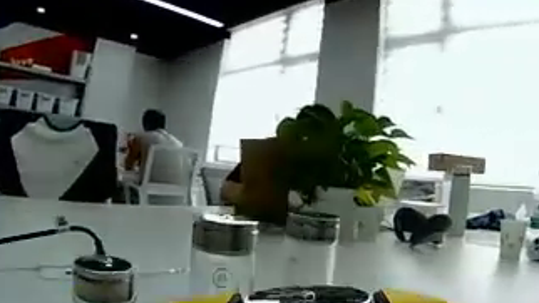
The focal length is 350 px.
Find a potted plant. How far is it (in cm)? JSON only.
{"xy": [342, 158], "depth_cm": 92.6}
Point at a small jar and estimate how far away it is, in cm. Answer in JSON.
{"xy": [223, 240], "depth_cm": 25.2}
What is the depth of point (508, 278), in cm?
52.3
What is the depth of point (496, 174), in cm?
208.9
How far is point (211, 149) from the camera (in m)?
4.24
